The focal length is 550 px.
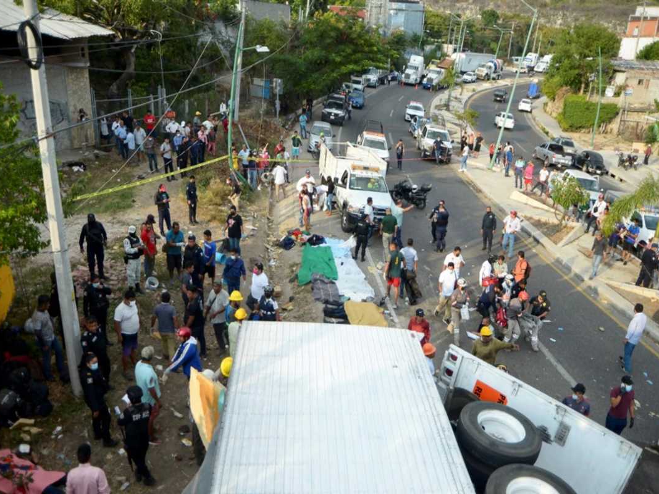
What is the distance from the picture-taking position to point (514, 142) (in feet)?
128

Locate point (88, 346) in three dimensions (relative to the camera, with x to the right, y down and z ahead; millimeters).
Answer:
(-3640, 1494, 8374)

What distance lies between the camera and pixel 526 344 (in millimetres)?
12001

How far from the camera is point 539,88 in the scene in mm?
67457

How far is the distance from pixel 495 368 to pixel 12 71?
67.8 feet

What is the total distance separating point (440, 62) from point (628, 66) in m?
34.4

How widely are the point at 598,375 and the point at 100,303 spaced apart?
9.65 meters

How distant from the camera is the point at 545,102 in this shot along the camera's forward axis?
58.3 meters

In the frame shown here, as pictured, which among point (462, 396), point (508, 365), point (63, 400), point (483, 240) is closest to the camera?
point (462, 396)

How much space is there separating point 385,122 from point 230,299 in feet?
106

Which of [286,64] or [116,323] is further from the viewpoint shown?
[286,64]

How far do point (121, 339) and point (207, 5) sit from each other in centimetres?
3029

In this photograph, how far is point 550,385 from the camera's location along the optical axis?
1053 centimetres

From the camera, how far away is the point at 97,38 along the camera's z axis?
85.1 ft

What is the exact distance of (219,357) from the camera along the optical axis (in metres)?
10.6

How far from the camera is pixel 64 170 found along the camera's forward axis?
66.1 ft

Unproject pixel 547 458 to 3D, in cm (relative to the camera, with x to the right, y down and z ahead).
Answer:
(265, 257, 665)

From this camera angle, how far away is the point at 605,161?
35.3 metres

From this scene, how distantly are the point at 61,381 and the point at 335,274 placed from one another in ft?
22.2

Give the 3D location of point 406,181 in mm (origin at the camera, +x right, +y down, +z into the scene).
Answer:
(3061, -2582, 21781)

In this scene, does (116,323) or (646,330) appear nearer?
(116,323)

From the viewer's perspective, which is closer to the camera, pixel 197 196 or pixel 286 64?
pixel 197 196

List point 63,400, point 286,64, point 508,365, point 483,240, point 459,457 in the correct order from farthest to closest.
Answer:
point 286,64
point 483,240
point 508,365
point 63,400
point 459,457
